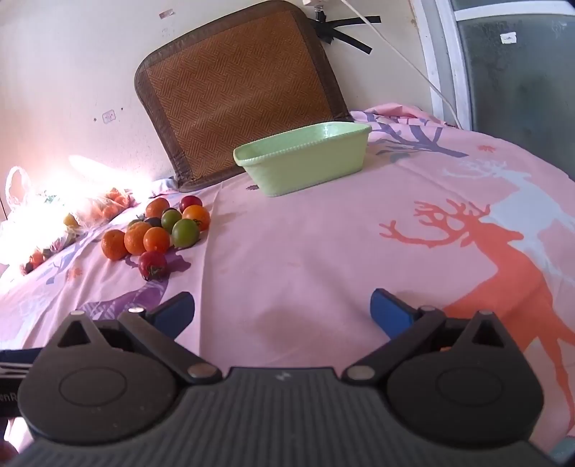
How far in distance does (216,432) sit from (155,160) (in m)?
0.598

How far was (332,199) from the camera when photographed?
27.0 centimetres

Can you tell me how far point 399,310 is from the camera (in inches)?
3.87

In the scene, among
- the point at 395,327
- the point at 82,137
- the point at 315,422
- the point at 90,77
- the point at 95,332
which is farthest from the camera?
the point at 82,137

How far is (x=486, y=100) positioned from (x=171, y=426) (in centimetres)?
64.1

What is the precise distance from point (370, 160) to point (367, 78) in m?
0.296

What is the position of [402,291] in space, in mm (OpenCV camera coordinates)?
(74, 37, 147)

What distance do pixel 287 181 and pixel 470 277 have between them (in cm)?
21.6

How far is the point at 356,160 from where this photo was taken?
307mm

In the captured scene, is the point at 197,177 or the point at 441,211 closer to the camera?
the point at 441,211

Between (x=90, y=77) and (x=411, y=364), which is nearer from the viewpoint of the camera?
(x=411, y=364)

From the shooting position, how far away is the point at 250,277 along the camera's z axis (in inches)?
7.71

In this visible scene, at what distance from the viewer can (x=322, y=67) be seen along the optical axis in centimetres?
46.5

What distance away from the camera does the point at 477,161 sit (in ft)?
0.852

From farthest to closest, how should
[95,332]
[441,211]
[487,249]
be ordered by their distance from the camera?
1. [441,211]
2. [487,249]
3. [95,332]

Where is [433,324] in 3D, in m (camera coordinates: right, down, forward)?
(0.050, 0.031, 0.074)

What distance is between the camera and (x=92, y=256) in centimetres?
32.1

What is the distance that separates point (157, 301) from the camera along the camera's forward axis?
19.4cm

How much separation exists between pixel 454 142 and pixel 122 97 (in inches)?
25.27

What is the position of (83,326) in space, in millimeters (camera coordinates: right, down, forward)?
(-63, 31, 65)

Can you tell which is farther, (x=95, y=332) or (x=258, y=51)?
(x=258, y=51)

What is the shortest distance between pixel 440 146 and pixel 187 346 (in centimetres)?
40.5

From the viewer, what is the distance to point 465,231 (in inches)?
6.68
